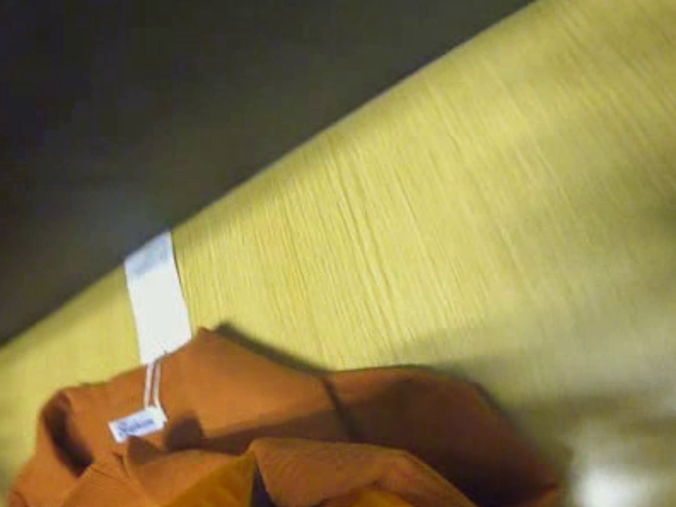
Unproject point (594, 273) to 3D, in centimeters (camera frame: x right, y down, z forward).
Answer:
(9.6, 1.0, 19.0)

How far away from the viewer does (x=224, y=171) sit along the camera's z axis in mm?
266

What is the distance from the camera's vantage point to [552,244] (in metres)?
0.202

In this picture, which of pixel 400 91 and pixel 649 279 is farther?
pixel 400 91

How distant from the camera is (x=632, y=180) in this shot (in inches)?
7.41

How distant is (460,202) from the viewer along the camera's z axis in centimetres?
22.8

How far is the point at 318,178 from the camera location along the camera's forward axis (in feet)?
0.897

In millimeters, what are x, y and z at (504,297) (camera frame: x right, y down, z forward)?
(65, 20, 208)

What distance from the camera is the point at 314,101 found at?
0.776ft

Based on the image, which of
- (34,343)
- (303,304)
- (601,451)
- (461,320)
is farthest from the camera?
(34,343)

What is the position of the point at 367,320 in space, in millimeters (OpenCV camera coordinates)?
(13, 33, 240)

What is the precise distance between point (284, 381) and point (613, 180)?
16.7 cm

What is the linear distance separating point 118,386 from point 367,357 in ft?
0.541

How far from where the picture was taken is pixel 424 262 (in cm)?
23.2

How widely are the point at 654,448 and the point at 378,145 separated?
19.2 cm

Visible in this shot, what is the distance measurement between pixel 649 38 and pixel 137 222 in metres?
0.274

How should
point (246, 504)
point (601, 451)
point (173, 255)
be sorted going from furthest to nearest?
point (173, 255), point (601, 451), point (246, 504)

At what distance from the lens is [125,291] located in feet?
1.120

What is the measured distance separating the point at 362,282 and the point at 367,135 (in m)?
0.081

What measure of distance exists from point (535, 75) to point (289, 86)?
10.7cm

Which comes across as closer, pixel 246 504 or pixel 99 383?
pixel 246 504

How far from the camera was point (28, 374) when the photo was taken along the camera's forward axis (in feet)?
1.308

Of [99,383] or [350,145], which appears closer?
[350,145]
